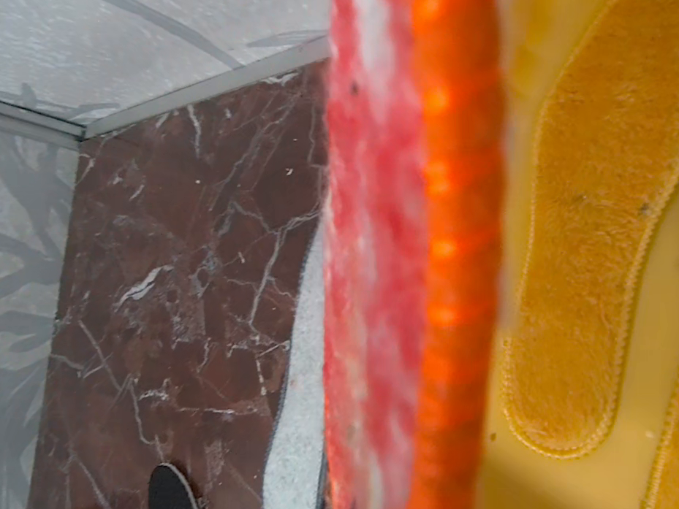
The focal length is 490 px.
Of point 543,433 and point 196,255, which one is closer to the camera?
point 543,433

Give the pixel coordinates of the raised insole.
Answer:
[416,243]

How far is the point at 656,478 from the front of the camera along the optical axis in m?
0.22

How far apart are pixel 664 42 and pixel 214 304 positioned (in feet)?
1.30

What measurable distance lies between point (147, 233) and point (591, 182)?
0.48 m

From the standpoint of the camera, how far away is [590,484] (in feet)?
0.79

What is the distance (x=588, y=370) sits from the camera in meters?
0.24

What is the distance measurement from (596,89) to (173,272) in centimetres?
42.7

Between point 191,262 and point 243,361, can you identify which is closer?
point 243,361

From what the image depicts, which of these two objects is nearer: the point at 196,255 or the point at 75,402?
the point at 196,255

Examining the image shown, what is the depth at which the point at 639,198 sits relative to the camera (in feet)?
0.75

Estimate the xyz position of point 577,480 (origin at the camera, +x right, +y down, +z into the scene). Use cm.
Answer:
(12.1, 10.7, 24.5)

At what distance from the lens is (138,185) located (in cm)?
60.3

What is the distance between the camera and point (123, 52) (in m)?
0.54

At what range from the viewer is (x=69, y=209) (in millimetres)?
800

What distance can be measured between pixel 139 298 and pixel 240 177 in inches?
7.64

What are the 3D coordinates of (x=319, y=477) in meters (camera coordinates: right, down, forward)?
(-0.012, 0.145, 0.355)

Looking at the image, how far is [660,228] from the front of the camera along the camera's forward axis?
0.742 feet
